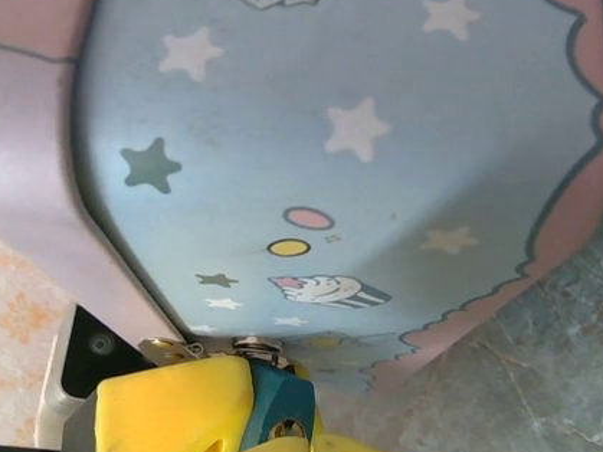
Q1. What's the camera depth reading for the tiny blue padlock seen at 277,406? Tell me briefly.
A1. Roughly 0.109 meters from the viewpoint.

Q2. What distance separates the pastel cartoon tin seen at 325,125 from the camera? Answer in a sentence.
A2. It's 0.066 meters away.

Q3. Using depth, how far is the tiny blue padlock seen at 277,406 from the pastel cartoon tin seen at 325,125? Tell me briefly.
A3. approx 0.064 meters

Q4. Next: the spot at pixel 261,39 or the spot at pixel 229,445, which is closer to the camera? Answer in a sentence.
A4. The spot at pixel 261,39 is closest.

